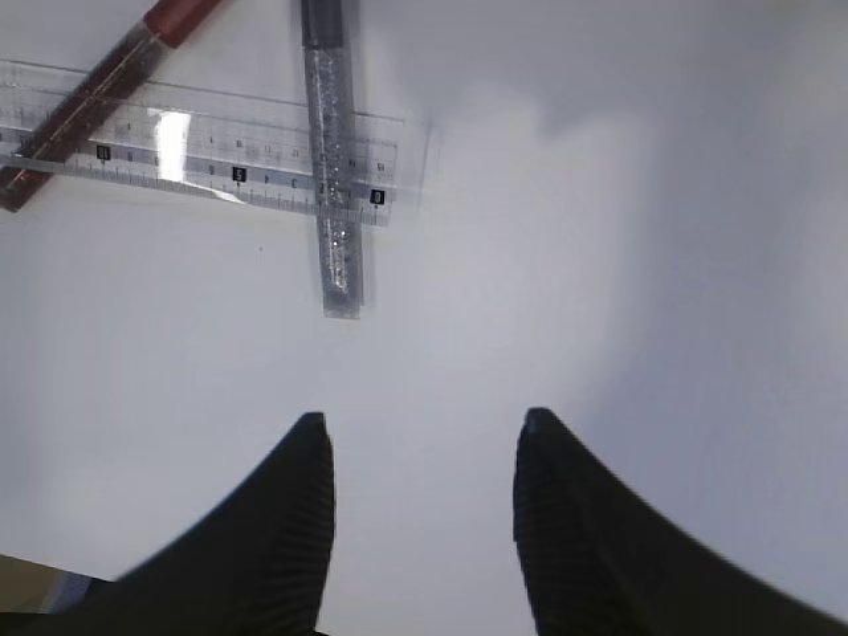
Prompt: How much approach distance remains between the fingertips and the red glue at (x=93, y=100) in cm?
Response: 14.2 cm

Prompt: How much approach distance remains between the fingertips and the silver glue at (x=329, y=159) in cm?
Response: 12.7 cm

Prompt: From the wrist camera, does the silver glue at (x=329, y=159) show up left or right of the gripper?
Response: left

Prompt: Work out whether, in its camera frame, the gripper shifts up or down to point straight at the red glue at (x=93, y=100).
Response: up

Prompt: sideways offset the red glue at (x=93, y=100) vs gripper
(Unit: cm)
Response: left 11.2 cm

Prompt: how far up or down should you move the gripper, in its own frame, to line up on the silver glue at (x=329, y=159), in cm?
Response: up 2.2 cm

